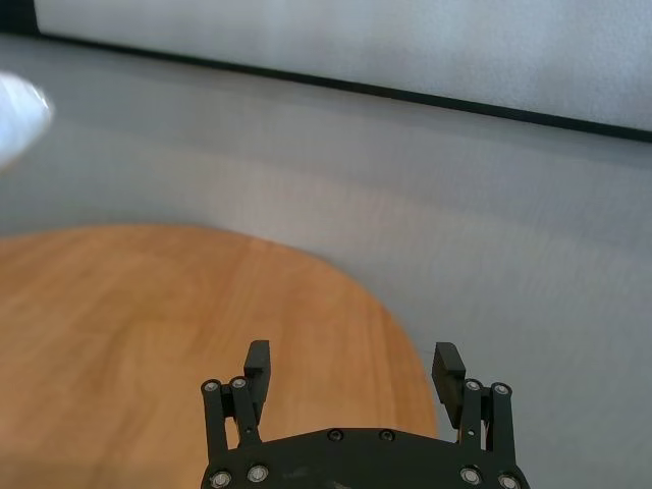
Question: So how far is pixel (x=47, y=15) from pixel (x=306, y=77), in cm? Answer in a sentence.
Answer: Between pixel (x=47, y=15) and pixel (x=306, y=77), the distance is 41.3 centimeters.

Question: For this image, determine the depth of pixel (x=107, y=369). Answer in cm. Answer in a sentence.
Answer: From the viewpoint of this photo, pixel (x=107, y=369) is 35.2 centimeters away.

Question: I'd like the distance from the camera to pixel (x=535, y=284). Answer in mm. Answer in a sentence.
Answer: Looking through the camera, pixel (x=535, y=284) is about 533 millimeters away.

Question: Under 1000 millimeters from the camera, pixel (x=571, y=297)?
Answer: yes

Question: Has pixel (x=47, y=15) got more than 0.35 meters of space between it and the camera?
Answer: yes

